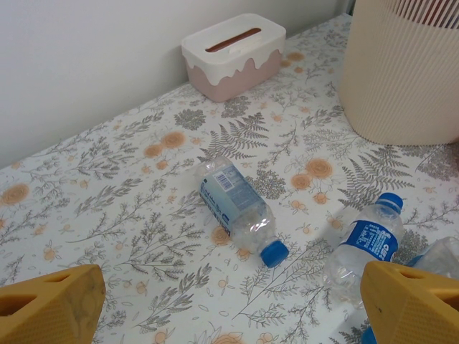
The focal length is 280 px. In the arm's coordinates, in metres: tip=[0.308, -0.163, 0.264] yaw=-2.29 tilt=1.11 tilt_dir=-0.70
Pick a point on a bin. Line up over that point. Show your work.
Bin: pixel (401, 79)
Where the gripper would land: below the picture
Offset right in the picture: about 0.227 m
Offset up in the picture: about 0.301 m
Picture right, in the arm's axes = (cos(yaw), sin(yaw)) = (cos(-2.29), sin(-2.29)) = (-0.659, -0.752)
Picture up, in the arm's axes = (-sin(yaw), cos(yaw)) = (0.752, -0.659)
Move = offset right * picture right + offset up * picture up = 0.227 * (-0.659, -0.752) + 0.301 * (0.752, -0.659) = (0.077, -0.369) m
New position = tip + move = (0.308, -0.163) + (0.077, -0.369) = (0.385, -0.532) m
Length of the move = sqrt(0.077^2 + (-0.369)^2) = 0.377 m
Already lined up (within 0.02 m)? 0.377 >= 0.02, so no
